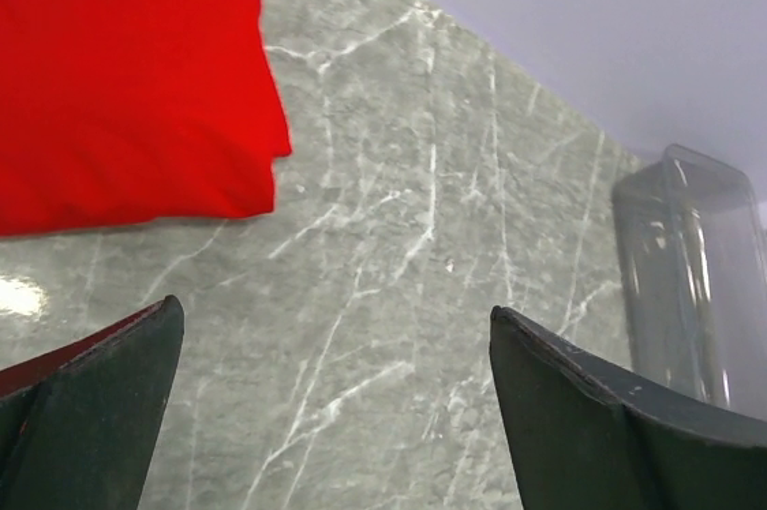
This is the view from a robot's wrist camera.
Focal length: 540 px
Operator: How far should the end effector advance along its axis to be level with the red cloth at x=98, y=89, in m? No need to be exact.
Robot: 0.20m
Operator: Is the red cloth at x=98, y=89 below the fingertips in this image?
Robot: no
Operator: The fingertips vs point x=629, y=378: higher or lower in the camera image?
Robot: higher
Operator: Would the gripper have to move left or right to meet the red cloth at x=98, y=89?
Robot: left
